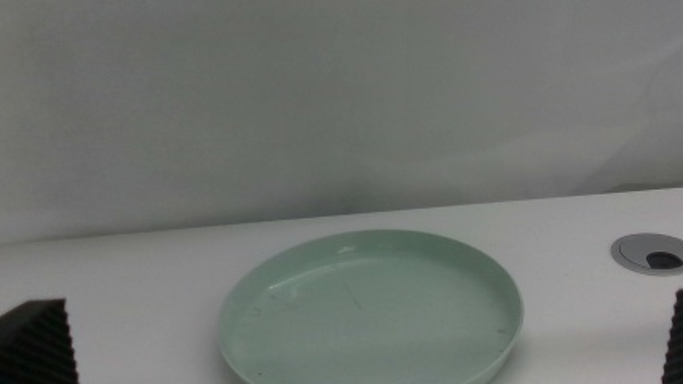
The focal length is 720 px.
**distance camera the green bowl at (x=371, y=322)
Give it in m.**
0.45 meters, roughly.

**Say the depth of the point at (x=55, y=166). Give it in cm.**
The depth is 59 centimeters.

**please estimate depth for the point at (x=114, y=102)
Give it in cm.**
It's 57 centimeters away.

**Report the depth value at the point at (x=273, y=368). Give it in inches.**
17 inches, roughly.

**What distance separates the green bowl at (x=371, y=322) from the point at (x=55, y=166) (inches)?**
approx 12 inches

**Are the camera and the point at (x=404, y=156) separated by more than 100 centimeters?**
nope

